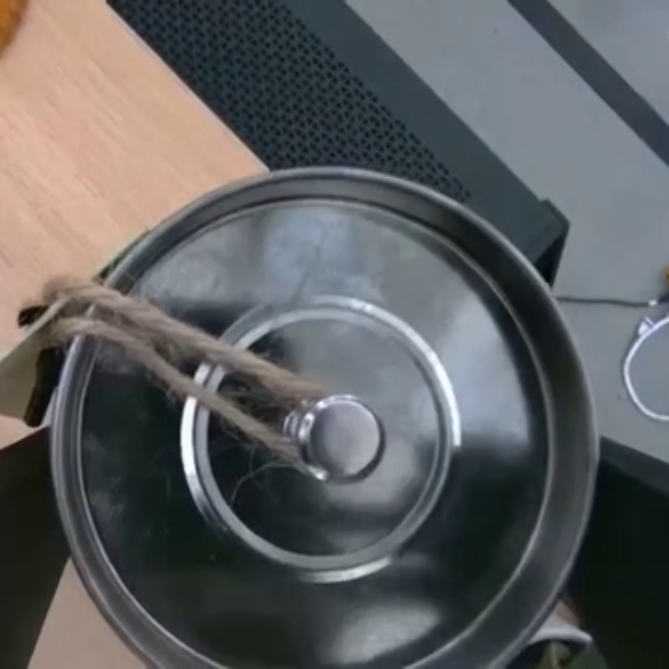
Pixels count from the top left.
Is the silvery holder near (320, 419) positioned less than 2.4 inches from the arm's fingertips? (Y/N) Y
